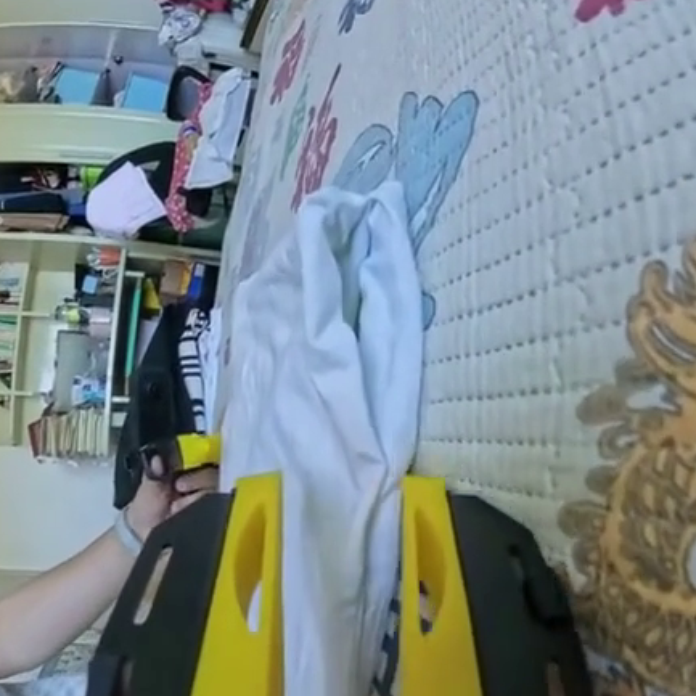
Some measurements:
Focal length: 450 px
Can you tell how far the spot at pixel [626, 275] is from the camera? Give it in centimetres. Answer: It's roughly 9.9 cm from the lens.
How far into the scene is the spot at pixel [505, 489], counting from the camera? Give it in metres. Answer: Approximately 0.121 m.
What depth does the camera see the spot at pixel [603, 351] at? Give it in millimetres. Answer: The depth is 101 mm.
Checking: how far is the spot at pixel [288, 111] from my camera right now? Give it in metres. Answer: Around 0.573 m.
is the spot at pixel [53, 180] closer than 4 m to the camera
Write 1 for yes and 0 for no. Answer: 1
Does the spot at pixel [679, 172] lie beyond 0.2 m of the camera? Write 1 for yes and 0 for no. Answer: 0
